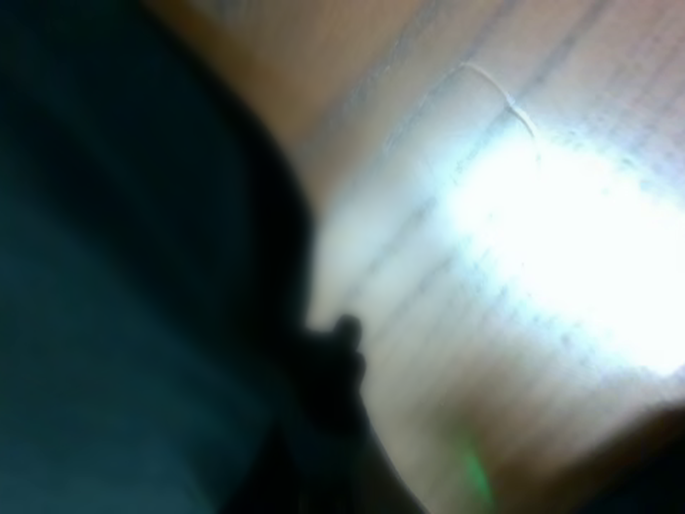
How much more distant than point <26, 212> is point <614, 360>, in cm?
Approx. 2.8 cm.
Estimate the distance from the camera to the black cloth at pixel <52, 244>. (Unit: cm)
Approx. 12.7 cm.
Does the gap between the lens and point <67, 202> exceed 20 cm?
No.
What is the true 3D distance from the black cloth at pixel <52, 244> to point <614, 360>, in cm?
Approx. 17.4 cm.
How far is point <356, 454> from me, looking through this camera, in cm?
Approx. 6.9 cm.
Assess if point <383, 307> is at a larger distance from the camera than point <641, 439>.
No.
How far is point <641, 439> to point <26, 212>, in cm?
Approx. 21.3 cm.
